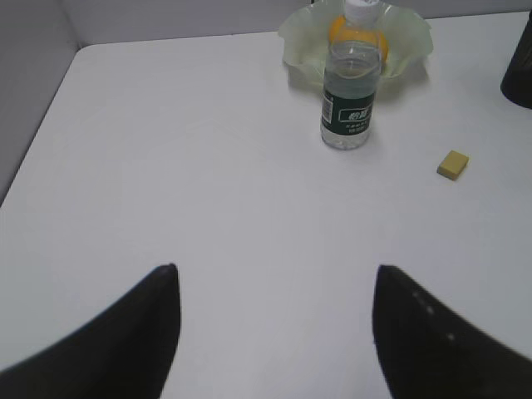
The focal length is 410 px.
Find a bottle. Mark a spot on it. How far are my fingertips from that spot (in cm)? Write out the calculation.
Where the fingertips would meet: at (273, 292), depth ≈ 12.0 cm
Bottle: at (353, 62), depth ≈ 41.5 cm
Ahead = object depth - fingertip depth = 41.5 - 12.0 = 29.5 cm
Right of the fingertips ≈ 8.6 cm
Down from the fingertips ≈ -15.5 cm
Total distance = sqrt(ahead^2 + right^2 + down^2) = sqrt(29.5^2 + 8.6^2 + (-15.5)^2) = 34.4 cm
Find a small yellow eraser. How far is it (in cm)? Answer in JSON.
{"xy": [451, 166], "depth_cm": 45.2}
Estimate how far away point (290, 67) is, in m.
0.618
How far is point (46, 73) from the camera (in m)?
0.582
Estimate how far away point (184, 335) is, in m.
0.354
